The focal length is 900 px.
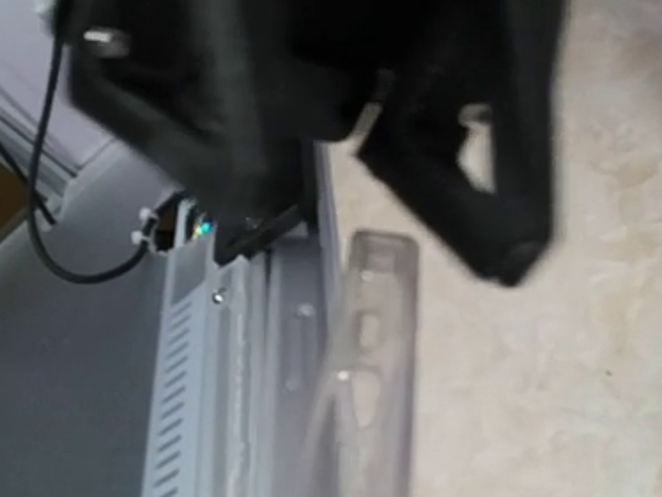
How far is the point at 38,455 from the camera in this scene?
52.7 cm

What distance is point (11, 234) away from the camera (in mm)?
851

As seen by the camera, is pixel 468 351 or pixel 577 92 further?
pixel 577 92

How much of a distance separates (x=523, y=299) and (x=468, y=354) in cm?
2.9

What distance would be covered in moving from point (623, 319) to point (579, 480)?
5.9 cm

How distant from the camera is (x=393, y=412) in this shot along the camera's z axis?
34.5 cm

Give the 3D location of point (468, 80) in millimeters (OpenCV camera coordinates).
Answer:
(28, -35, 185)

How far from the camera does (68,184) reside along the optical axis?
812mm

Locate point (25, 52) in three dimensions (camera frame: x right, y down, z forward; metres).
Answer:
(-0.262, -0.171, 0.748)

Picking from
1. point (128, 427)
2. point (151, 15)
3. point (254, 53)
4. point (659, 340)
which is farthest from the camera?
point (128, 427)

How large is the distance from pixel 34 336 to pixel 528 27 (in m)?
0.557

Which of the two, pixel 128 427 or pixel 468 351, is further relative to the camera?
pixel 128 427

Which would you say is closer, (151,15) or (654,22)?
(151,15)

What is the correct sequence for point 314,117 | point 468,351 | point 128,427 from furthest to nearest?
point 128,427 → point 468,351 → point 314,117

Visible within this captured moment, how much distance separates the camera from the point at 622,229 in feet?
1.064

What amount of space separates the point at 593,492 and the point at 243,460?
17.1 cm

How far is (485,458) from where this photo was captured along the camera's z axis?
0.302 meters

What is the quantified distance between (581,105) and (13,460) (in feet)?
1.323

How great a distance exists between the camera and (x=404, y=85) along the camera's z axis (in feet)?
0.660

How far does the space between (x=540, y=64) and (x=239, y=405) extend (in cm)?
28.4

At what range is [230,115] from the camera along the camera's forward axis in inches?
5.16

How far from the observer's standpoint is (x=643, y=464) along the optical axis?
0.259 metres

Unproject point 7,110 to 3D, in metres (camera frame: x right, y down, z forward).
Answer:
(-0.287, -0.125, 0.774)
